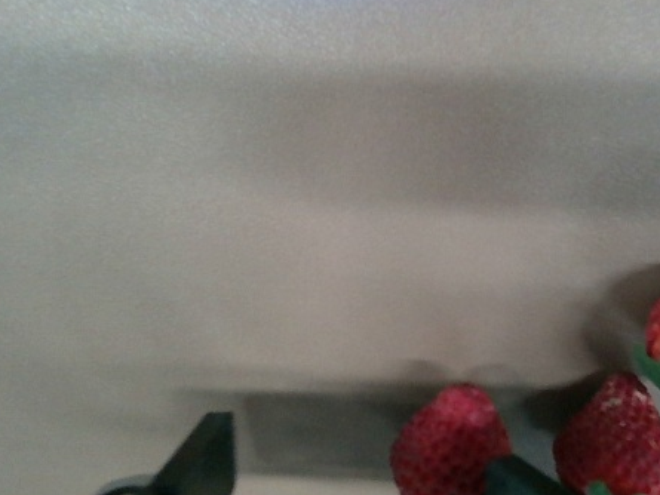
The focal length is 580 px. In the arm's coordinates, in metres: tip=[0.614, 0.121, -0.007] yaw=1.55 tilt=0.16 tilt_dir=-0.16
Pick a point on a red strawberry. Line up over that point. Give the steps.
Red strawberry: at (442, 452)
Where the gripper would land: (373, 437)
Gap right in the image ≈ 0.019 m
Gap up in the image ≈ 0.011 m, after correcting for the viewing angle (in raw pixels, the point is below the landing spot)
Image right, in the arm's axes = (cos(yaw), sin(yaw)) = (cos(1.55), sin(1.55)) = (0.021, 1.000)
Image up, in the arm's axes = (-sin(yaw), cos(yaw)) = (-1.000, 0.021)
Move = gap right * image right + gap up * image up = 0.019 * (0.021, 1.000) + 0.011 * (-1.000, 0.021) = (-0.011, 0.019) m
Goal = tip + move = (0.614, 0.121) + (-0.011, 0.019) = (0.603, 0.140) m
Length of the move = sqrt((-0.011)^2 + 0.019^2) = 0.022 m
Lined up before the move (within 0.02 m)? 0.022 >= 0.02, so no
